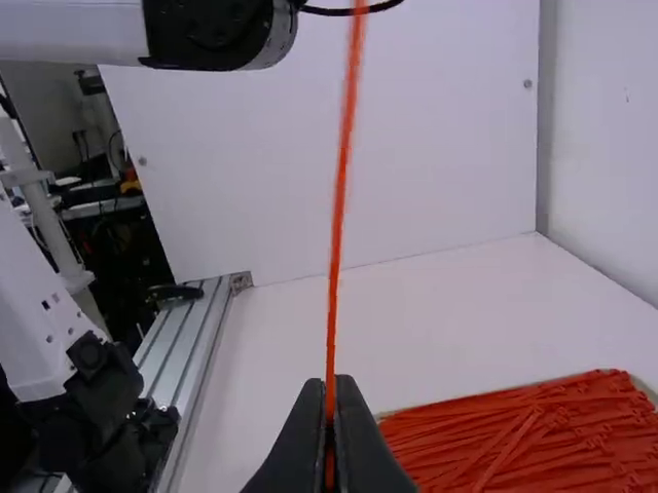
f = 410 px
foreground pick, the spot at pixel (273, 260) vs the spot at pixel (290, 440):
The spot at pixel (290, 440).
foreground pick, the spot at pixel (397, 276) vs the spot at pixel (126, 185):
The spot at pixel (397, 276).
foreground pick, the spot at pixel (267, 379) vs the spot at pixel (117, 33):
The spot at pixel (117, 33).
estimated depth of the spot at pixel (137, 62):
8.2 inches.
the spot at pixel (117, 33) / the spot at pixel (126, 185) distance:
61.2 inches.
